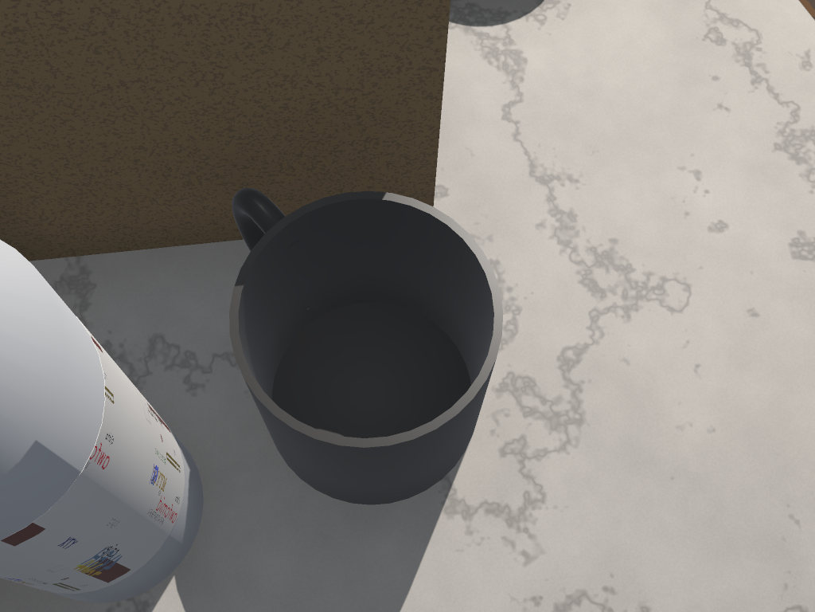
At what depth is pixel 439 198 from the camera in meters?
0.460

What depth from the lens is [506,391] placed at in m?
0.427

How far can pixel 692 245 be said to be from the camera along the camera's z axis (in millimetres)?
453

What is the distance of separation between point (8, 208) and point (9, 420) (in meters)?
0.204

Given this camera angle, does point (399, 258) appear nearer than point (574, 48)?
Yes

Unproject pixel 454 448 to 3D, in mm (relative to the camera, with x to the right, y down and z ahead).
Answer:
(18, 53, 373)

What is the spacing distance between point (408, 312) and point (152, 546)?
0.485 ft

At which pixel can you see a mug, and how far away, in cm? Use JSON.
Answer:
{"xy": [364, 339], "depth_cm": 43.0}

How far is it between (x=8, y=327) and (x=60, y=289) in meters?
0.231

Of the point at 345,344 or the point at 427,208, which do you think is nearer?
the point at 427,208

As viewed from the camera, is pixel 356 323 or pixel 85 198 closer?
pixel 85 198

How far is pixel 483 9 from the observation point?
1.638 feet

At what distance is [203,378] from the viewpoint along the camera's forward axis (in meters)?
0.427

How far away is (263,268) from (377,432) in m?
0.101

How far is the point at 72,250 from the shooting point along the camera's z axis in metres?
0.441

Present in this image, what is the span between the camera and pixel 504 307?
441 mm

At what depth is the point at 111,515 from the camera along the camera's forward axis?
0.977 ft

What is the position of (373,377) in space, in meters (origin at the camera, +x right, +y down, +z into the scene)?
(-0.014, 0.030, 0.424)
